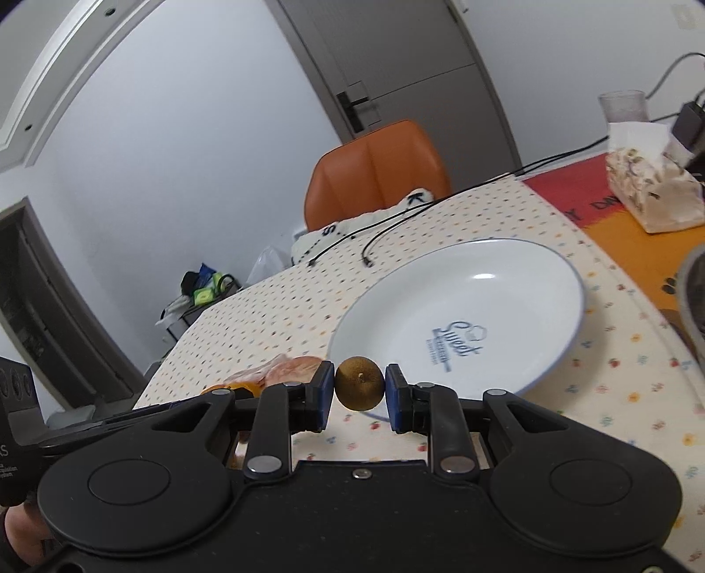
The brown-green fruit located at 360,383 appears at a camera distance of 12.3 centimeters.
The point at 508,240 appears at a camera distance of 28.2 centimeters.
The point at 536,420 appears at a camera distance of 7.2 centimeters.
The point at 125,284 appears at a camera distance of 209.8 centimeters.
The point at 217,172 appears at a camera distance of 170.7 centimeters.
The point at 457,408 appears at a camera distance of 8.2 centimeters.
